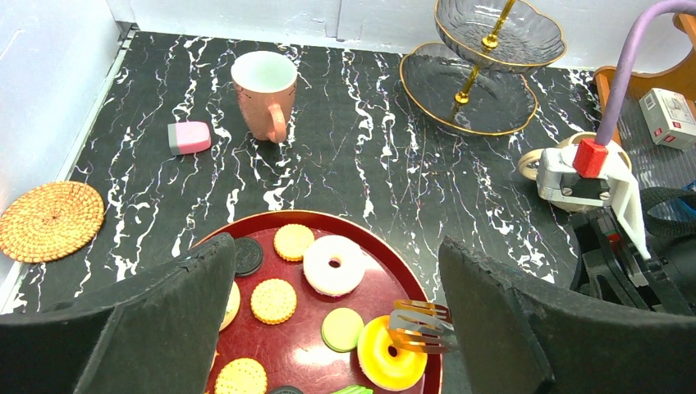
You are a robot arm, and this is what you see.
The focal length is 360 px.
- How far are the tips of the gripper jaws from the white donut at (x=334, y=258)?
- About 25.8 centimeters straight-line.
- How far are the tips of the gripper jaws from the round red tray at (x=286, y=346)?
- About 25.9 centimeters straight-line.
